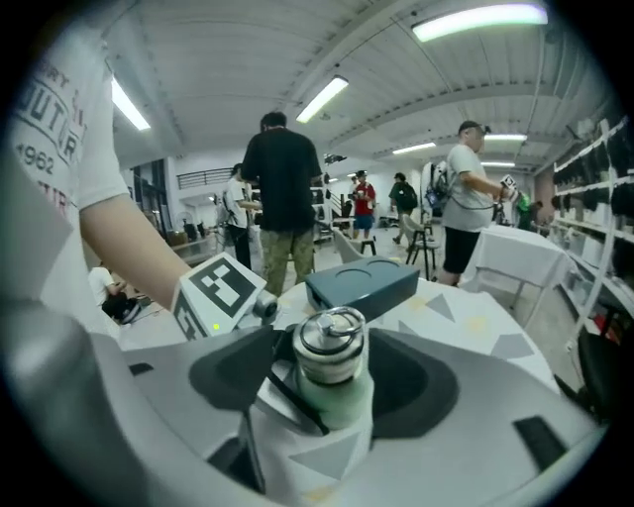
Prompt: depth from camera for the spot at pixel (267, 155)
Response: About 0.88 meters.

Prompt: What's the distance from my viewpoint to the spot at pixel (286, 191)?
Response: About 0.99 meters.

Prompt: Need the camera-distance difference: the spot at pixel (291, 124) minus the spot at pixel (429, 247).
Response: About 0.96 meters.

